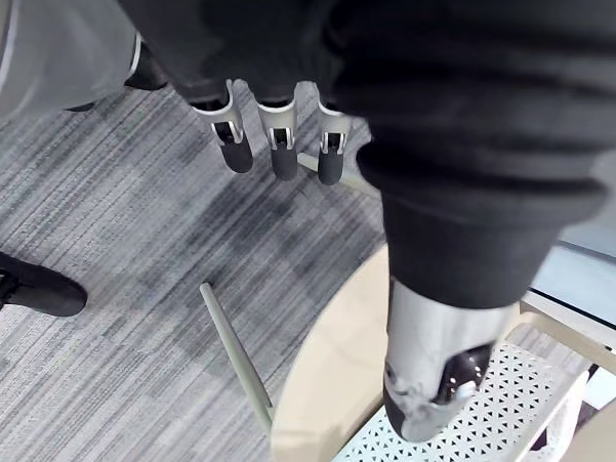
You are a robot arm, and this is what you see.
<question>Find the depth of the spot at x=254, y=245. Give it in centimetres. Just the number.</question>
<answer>66.9</answer>
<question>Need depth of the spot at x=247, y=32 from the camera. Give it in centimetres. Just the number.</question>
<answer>6.1</answer>
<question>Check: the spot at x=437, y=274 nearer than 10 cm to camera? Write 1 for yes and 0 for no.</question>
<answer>1</answer>
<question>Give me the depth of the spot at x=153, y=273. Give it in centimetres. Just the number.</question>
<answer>60.4</answer>
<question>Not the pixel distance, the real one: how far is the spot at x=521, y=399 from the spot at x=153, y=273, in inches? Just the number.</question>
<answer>23.9</answer>
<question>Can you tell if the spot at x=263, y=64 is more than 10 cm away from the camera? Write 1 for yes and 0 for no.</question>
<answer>0</answer>
